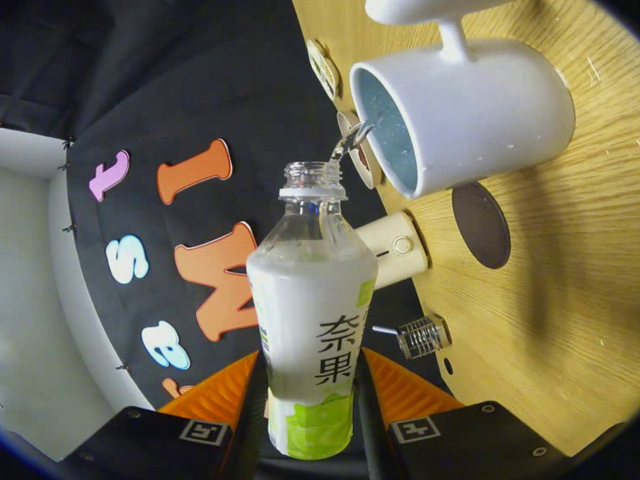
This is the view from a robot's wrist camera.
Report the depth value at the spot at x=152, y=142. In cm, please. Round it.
87 cm
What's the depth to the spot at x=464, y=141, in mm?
77 mm
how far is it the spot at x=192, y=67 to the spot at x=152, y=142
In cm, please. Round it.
40 cm
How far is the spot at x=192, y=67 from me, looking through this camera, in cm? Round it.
84 cm
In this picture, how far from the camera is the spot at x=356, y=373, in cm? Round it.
12 cm
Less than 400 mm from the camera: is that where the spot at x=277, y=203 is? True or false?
false
